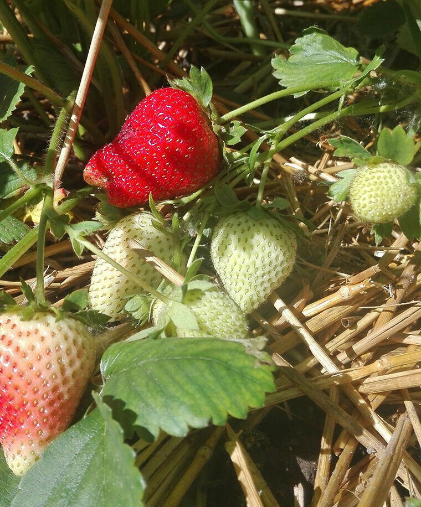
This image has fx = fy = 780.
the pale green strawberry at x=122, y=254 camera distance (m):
0.26
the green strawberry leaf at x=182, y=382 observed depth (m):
0.22
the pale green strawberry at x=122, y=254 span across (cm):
2
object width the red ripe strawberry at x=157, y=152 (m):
0.03
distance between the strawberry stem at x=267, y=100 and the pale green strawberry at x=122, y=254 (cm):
7
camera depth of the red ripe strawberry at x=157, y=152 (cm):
26
